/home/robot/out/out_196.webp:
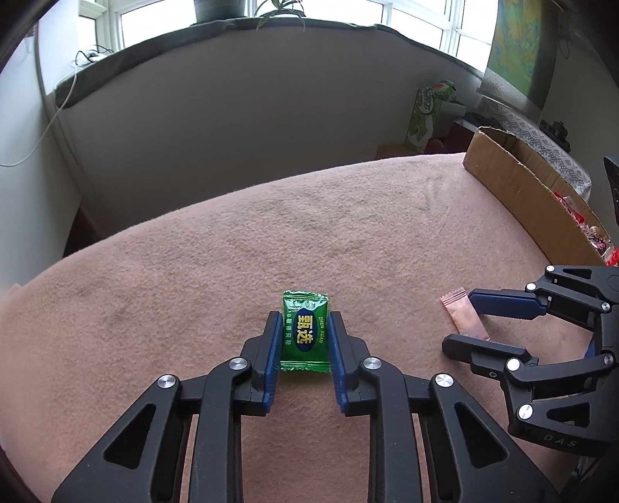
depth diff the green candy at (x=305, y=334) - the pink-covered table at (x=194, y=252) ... -1.5 in
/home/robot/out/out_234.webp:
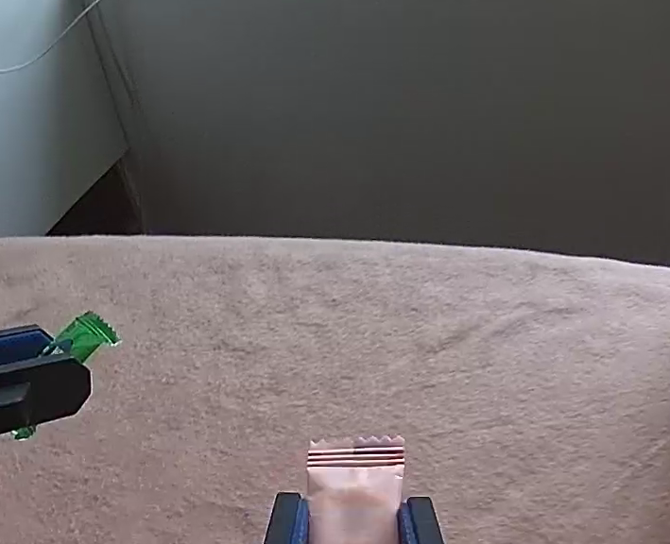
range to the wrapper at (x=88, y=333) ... 6.9 in
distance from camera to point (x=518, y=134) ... 27.6 in
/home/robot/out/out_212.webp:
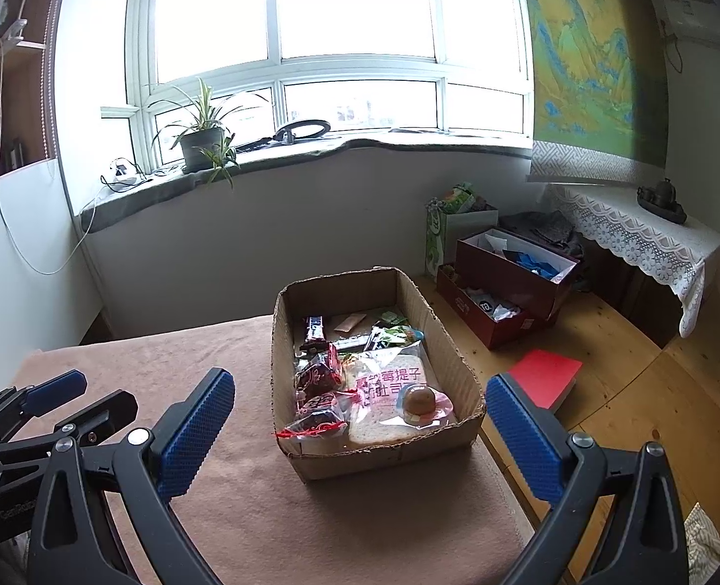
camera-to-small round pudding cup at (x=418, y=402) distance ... 9.6 in
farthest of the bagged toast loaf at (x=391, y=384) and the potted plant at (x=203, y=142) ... the potted plant
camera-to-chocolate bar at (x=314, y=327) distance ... 15.0 in
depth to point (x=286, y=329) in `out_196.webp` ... 4.7 in
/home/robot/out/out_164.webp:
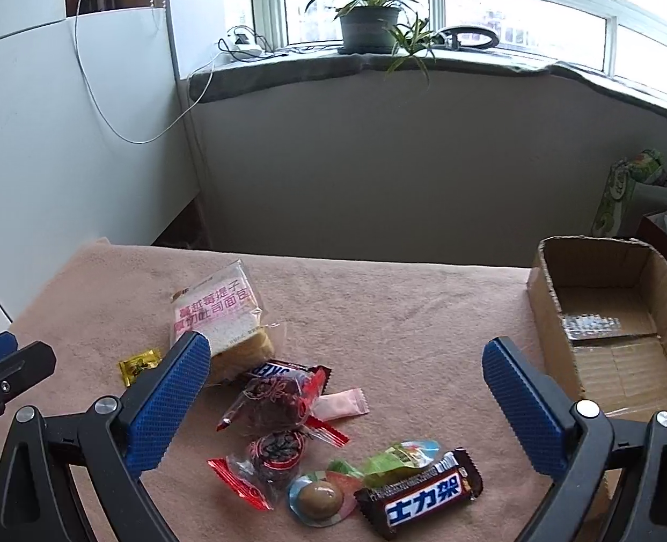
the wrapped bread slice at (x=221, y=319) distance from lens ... 10.1 in
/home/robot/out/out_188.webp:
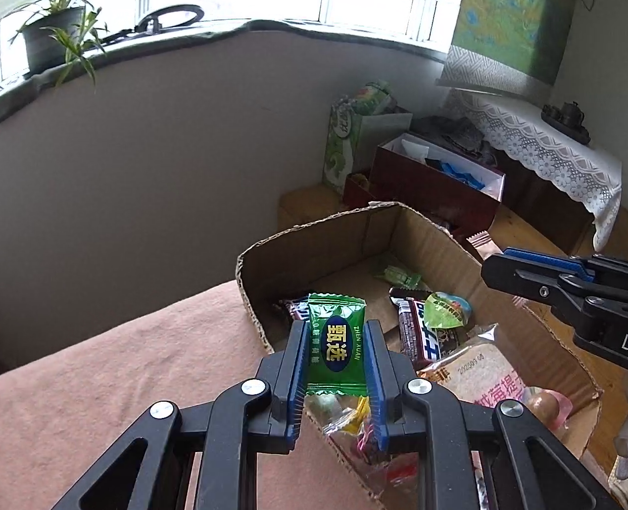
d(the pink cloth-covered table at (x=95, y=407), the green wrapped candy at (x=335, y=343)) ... 8.1 in
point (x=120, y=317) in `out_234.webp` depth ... 12.6 in
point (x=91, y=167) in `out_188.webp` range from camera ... 18.2 in
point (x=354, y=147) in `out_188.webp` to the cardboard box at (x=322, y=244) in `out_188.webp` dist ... 21.1 in
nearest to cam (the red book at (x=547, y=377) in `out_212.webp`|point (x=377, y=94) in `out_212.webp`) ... the red book at (x=547, y=377) in `out_212.webp`
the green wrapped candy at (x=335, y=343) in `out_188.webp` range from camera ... 4.6 in
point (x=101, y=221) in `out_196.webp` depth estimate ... 19.4 in
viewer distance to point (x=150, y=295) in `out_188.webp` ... 29.4 in
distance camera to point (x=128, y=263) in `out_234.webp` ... 14.2 in
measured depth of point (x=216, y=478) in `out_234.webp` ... 8.9 in
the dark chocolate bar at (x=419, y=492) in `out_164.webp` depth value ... 6.6 in
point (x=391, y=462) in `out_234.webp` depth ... 5.1 in
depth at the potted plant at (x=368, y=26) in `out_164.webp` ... 22.4 in
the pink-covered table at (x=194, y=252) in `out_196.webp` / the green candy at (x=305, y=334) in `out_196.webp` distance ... 3.8 in
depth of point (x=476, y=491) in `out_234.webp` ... 8.1 in
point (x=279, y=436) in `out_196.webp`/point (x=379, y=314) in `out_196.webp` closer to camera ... point (x=279, y=436) in `out_196.webp`
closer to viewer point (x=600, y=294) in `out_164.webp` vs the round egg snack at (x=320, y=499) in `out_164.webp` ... the round egg snack at (x=320, y=499) in `out_164.webp`
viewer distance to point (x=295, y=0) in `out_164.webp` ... 42.4 in
